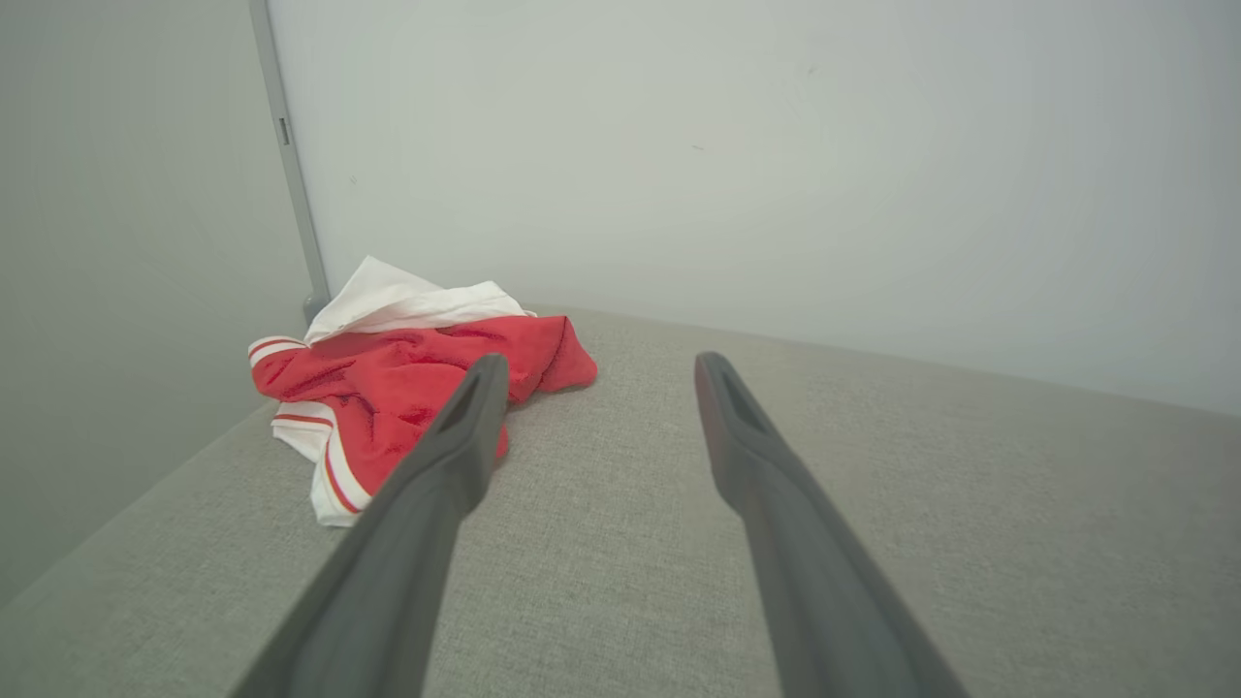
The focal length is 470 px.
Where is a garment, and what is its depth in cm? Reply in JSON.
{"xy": [364, 386], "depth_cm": 28.2}
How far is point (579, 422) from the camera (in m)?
0.331
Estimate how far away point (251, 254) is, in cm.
66.8
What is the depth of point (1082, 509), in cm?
27.4
